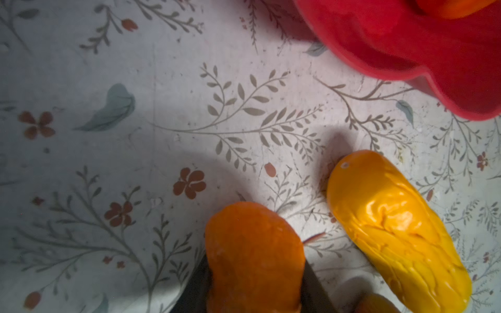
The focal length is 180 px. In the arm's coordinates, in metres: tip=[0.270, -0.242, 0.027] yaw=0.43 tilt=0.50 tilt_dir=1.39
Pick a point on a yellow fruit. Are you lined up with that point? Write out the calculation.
Yellow fruit: pixel (390, 223)
Where the gripper would land: (249, 257)
Gap right in the picture ≈ 0.067 m
Gap up in the picture ≈ 0.019 m
Picture right, in the arm's axes = (cos(yaw), sin(yaw)) = (cos(0.43), sin(0.43)) = (0.909, 0.417)
Picture up, in the arm's axes = (-sin(yaw), cos(yaw)) = (-0.417, 0.909)
Move = gap right · picture right + gap up · picture up = 0.067 · (0.909, 0.417) + 0.019 · (-0.417, 0.909) = (0.053, 0.045) m
New position = tip + move = (0.270, -0.242) + (0.053, 0.045) = (0.323, -0.197) m
Length of the move = √(0.053² + 0.045²) = 0.070 m
Lined up (within 0.02 m)? 0.070 ≥ 0.02, so no
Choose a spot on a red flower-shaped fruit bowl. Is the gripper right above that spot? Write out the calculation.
Red flower-shaped fruit bowl: pixel (395, 43)
Where the gripper would land: (249, 257)
Gap right in the picture ≈ 0.106 m
Gap up in the picture ≈ 0.120 m
Picture right, in the arm's axes = (cos(yaw), sin(yaw)) = (cos(0.43), sin(0.43)) = (0.909, 0.417)
Picture up, in the arm's axes = (-sin(yaw), cos(yaw)) = (-0.417, 0.909)
Move = gap right · picture right + gap up · picture up = 0.106 · (0.909, 0.417) + 0.120 · (-0.417, 0.909) = (0.046, 0.153) m
New position = tip + move = (0.270, -0.242) + (0.046, 0.153) = (0.316, -0.089) m
Length of the move = √(0.046² + 0.153²) = 0.160 m
Lined up (within 0.02 m)? 0.160 ≥ 0.02, so no
